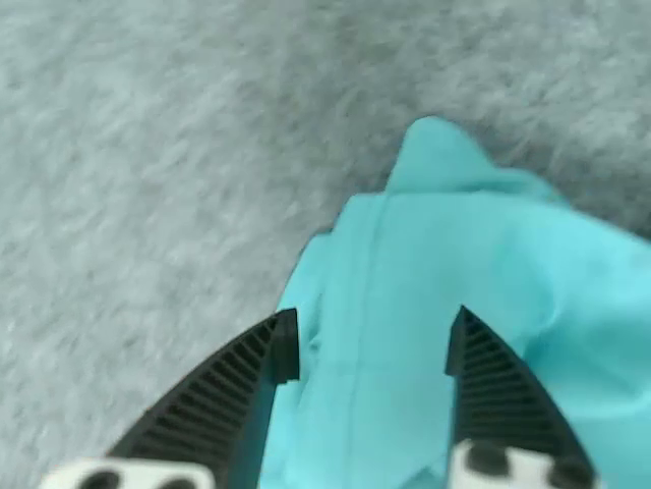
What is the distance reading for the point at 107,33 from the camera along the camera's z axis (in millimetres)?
188

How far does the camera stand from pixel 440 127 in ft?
0.59

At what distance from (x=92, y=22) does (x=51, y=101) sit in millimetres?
37

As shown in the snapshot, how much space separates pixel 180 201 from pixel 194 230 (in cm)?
1.4

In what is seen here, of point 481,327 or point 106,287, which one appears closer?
point 481,327

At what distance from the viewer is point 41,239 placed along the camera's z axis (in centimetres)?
20.1

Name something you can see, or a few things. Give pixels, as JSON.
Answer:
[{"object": "teal shirt", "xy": [479, 264]}]

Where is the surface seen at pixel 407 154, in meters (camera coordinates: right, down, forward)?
(0.032, -0.036, 0.179)

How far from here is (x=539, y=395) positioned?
0.304ft

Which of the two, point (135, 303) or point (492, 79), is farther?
point (135, 303)

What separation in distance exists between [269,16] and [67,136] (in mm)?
98

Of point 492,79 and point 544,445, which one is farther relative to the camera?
point 492,79

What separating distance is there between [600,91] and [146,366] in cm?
21.9

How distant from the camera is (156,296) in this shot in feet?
0.66

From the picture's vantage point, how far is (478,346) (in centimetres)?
11.0

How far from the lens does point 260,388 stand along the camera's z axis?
0.334 feet

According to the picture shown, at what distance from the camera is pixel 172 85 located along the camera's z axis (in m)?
0.19

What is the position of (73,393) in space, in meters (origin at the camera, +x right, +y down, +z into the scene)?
(-0.113, 0.067, 0.209)
